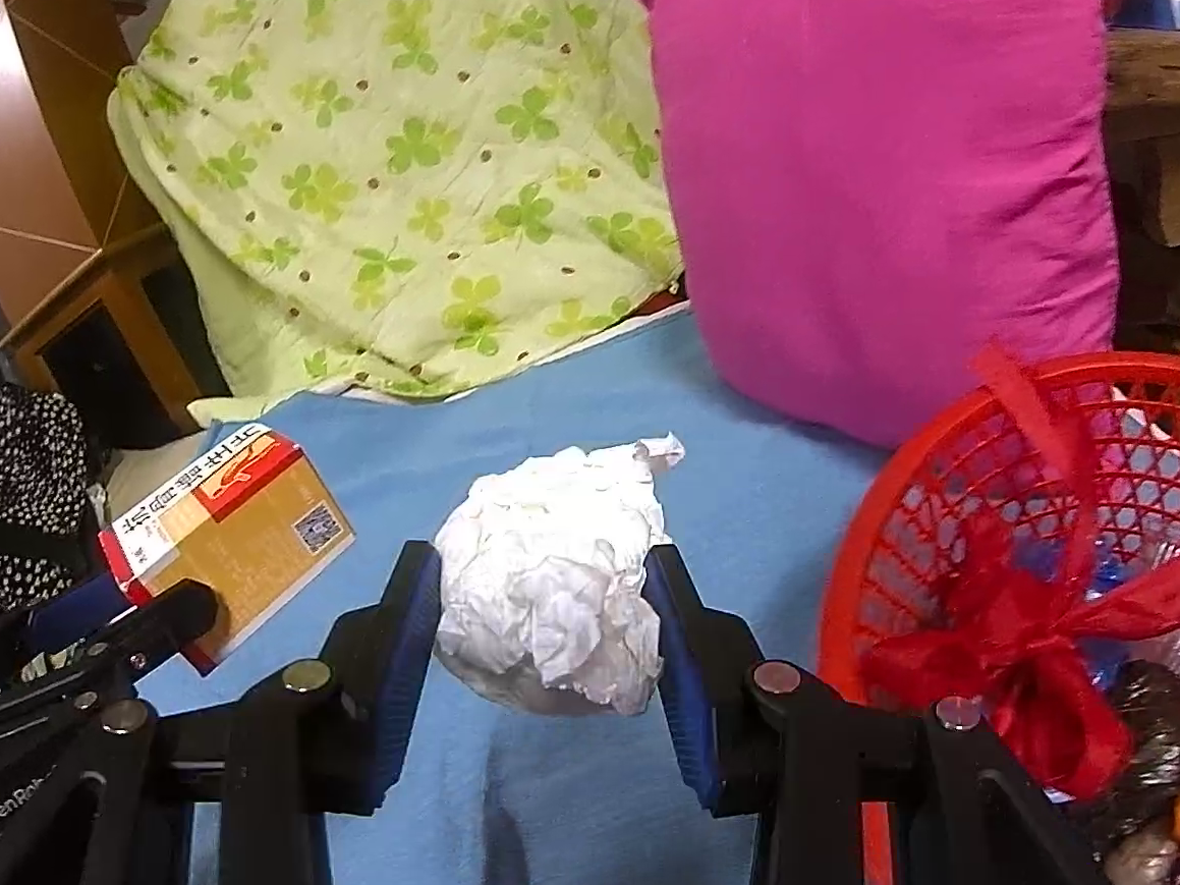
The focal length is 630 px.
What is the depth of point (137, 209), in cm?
103.4
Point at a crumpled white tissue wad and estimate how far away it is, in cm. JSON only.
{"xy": [559, 581], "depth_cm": 10.6}
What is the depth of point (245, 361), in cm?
115.5
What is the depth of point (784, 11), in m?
0.29
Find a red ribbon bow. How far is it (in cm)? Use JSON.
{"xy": [1043, 652], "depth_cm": 13.3}
